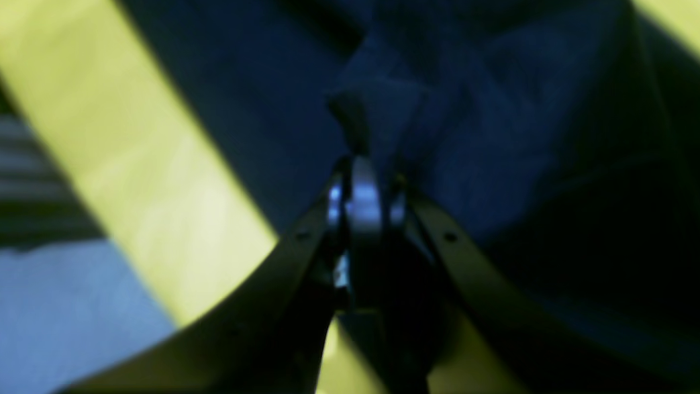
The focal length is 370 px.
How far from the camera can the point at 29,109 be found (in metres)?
0.229

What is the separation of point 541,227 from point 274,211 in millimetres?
133

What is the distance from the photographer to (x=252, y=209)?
0.204 meters

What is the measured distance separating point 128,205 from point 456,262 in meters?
0.206

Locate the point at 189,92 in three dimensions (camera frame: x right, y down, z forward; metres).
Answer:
(-0.089, -0.058, 0.212)

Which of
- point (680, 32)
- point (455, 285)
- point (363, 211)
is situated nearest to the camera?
point (455, 285)

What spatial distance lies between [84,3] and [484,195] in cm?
25.2

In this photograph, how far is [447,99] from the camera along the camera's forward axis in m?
0.170

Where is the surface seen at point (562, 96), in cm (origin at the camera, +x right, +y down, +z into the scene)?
(9.7, -4.5, 16.1)

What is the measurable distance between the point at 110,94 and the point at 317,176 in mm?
132

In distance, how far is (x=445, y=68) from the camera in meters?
0.172

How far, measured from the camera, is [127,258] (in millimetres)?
218

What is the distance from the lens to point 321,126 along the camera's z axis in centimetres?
18.9

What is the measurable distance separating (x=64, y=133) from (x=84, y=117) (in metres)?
0.016

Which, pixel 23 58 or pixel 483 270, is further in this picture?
pixel 23 58

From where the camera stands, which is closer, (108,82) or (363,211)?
(363,211)

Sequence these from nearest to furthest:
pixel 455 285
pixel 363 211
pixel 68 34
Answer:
pixel 455 285, pixel 363 211, pixel 68 34

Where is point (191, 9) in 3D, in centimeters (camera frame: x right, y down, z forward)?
(-9.0, -10.8, 21.6)

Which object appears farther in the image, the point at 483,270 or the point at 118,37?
the point at 118,37

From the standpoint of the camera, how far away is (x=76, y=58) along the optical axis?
0.224m

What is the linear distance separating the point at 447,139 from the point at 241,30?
5.26 inches

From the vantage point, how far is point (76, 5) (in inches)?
8.85

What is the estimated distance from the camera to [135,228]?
0.709 ft
